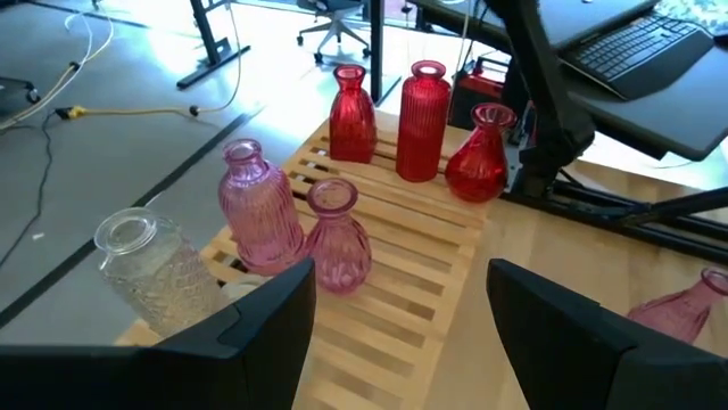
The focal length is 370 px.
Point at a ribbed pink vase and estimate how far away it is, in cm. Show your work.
Location: (256, 198)
Edge pixels: (226, 218), (290, 194)
Span in the image = sqrt((290 - 226)**2 + (218 - 194)**2) = 68 px
True span ~ 5.6 cm
Depth = focal length * true span / span in the image = 370 * 5.6 / 68 = 30.5 cm
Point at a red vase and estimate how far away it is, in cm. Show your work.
Location: (476, 170)
Edge pixels: (472, 200), (486, 103)
Span in the image = sqrt((486 - 472)**2 + (200 - 103)**2) = 98 px
True span ~ 10.5 cm
Depth = focal length * true span / span in the image = 370 * 10.5 / 98 = 39.6 cm
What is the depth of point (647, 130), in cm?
68.7
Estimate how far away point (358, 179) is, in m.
0.450
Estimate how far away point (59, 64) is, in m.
2.873
